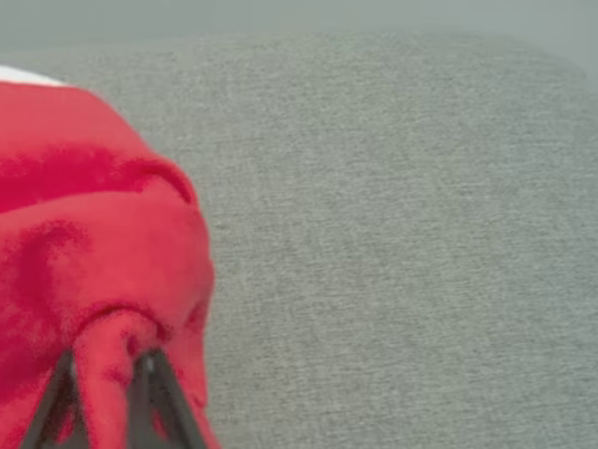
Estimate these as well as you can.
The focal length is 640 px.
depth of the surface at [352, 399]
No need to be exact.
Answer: 8 in
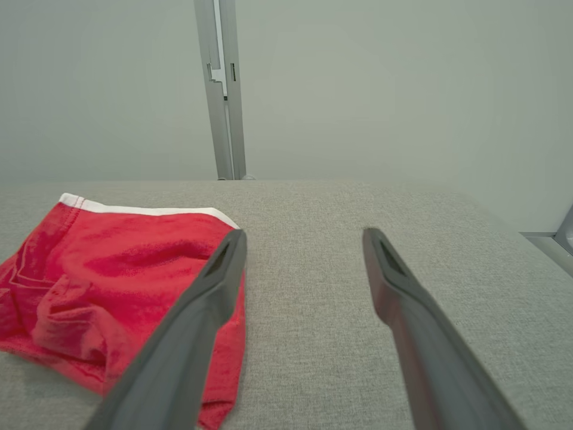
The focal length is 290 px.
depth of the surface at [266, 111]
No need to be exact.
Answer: 27 in
